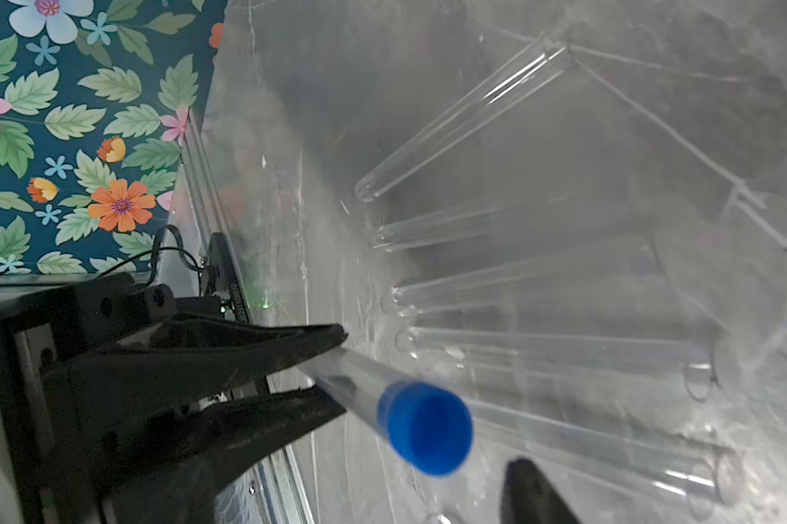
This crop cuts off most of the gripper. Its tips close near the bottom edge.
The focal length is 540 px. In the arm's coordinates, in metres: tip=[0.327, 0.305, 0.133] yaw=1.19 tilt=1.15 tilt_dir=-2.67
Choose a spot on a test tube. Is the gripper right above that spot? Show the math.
Test tube: pixel (539, 64)
Spot straight below the gripper: (449, 470)
Offset right in the image ≈ -0.049 m, after correcting for the viewing angle (in raw pixels, the point is right of the landing spot)
Offset up in the image ≈ 0.115 m
Image right, in the arm's axes = (cos(yaw), sin(yaw)) = (cos(1.19), sin(1.19)) = (0.372, 0.928)
Image up, in the arm's axes = (-sin(yaw), cos(yaw)) = (-0.928, 0.372)
Move = offset right × image right + offset up × image up = -0.049 × (0.372, 0.928) + 0.115 × (-0.928, 0.372) = (-0.125, -0.003) m
Target = tip + move = (0.327, 0.305) + (-0.125, -0.003) = (0.202, 0.302) m
Length of the move = √((-0.125)² + (-0.003)²) = 0.125 m
Lined up (within 0.02 m)? 0.125 ≥ 0.02, so no
